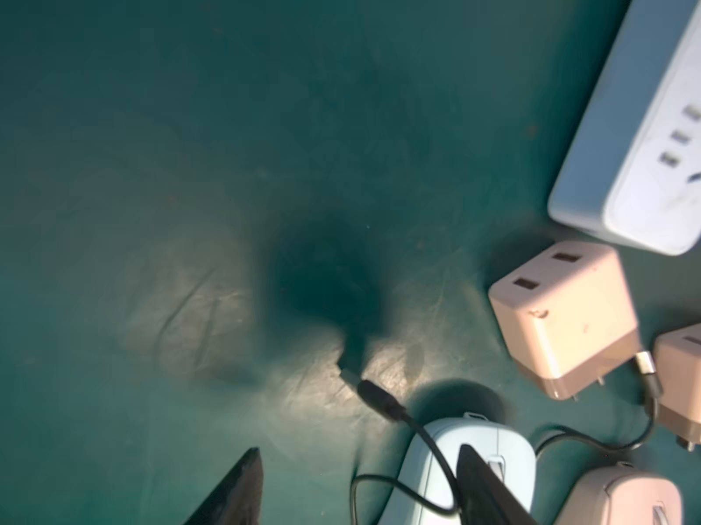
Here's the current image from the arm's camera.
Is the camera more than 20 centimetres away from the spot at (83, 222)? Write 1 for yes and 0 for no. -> 0
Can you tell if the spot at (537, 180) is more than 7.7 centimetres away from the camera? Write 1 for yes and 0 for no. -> 1
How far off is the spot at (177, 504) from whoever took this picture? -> The depth is 12 centimetres.
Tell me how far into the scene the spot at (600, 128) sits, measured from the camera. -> Somewhere near 10 centimetres.
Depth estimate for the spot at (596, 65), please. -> Roughly 11 centimetres.
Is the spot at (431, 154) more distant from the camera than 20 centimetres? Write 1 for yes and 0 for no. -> 0
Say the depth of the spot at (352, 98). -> About 10 centimetres.
